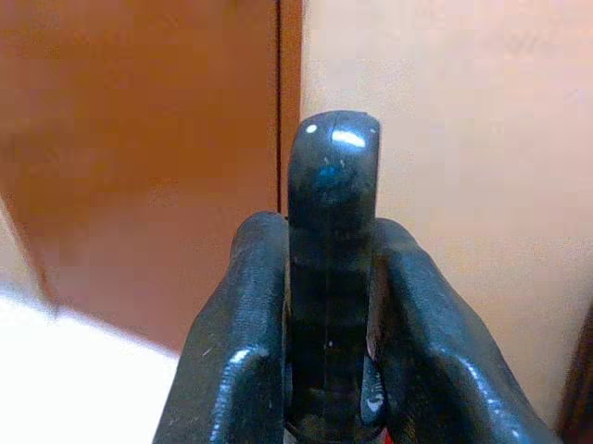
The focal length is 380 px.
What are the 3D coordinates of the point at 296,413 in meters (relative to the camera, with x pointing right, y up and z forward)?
(0.000, -0.038, 0.072)

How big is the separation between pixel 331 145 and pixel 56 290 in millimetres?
1214

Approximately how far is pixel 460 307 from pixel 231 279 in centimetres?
4.0

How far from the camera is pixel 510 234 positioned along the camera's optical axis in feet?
1.59

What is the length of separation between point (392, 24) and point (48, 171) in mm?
806

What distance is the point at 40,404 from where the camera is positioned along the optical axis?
3.225 feet

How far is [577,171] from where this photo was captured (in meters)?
0.42

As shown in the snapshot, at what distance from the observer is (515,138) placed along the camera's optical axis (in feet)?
1.40

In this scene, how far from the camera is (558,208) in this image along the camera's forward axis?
17.61 inches

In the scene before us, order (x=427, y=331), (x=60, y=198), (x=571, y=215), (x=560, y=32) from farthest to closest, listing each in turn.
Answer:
(x=60, y=198) > (x=571, y=215) > (x=560, y=32) > (x=427, y=331)

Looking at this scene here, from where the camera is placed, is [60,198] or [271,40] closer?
[271,40]

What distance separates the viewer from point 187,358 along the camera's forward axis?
0.06 m

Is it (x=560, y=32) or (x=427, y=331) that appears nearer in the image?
(x=427, y=331)

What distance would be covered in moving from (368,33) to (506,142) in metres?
0.21

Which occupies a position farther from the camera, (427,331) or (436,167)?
(436,167)

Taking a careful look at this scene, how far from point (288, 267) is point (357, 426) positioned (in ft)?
0.11

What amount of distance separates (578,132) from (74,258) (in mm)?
1034

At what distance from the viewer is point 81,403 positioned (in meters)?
0.97

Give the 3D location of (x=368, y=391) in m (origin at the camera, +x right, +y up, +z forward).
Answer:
(0.014, -0.034, 0.072)

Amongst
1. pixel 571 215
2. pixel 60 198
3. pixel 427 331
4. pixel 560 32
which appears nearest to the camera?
pixel 427 331

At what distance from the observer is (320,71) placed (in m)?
0.48

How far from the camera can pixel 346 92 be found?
482 mm

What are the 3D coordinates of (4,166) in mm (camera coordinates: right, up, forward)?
(-701, 118, 890)
